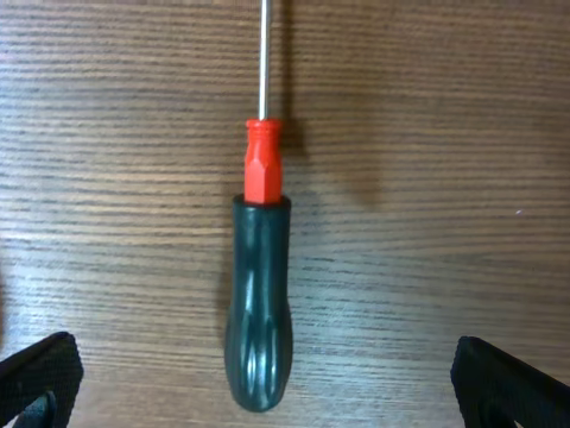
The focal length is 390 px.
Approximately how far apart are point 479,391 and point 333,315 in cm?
6.3

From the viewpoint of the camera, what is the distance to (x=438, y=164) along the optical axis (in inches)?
5.04

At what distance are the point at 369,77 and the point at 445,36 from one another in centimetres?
2.5

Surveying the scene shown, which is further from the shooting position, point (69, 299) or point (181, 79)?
point (69, 299)

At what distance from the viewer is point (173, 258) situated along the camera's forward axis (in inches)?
5.15

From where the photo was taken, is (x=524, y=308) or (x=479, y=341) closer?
(x=479, y=341)

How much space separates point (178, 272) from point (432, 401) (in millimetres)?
117

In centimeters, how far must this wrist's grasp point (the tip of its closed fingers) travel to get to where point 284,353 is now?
3.4

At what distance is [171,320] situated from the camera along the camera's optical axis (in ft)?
0.46

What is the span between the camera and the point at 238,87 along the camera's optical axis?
11.5 centimetres

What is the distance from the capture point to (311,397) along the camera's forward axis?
0.511 ft

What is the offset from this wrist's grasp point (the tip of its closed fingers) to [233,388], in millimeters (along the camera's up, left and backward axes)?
(-25, 13, -35)

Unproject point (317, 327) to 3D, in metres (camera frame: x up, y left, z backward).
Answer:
(-0.042, -0.012, -0.145)

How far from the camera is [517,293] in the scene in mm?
147

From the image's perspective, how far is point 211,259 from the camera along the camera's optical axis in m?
0.13

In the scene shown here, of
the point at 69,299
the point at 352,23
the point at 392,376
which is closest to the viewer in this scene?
the point at 352,23

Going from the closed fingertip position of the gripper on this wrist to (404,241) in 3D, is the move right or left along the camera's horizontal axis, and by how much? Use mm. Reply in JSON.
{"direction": "right", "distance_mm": 46}

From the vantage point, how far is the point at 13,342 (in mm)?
136

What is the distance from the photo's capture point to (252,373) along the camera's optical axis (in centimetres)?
12.5

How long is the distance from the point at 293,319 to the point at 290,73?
0.09 meters

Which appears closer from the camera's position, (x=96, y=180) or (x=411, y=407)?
(x=96, y=180)

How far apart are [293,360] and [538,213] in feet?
0.34

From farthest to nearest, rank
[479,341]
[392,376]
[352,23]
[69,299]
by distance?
1. [392,376]
2. [69,299]
3. [352,23]
4. [479,341]

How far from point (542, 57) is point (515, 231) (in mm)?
57

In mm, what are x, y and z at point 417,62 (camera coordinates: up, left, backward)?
(45, -40, -117)

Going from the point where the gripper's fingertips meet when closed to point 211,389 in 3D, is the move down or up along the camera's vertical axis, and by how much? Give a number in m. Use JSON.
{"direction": "down", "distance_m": 0.035}

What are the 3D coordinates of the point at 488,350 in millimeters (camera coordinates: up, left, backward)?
(-29, -44, -85)
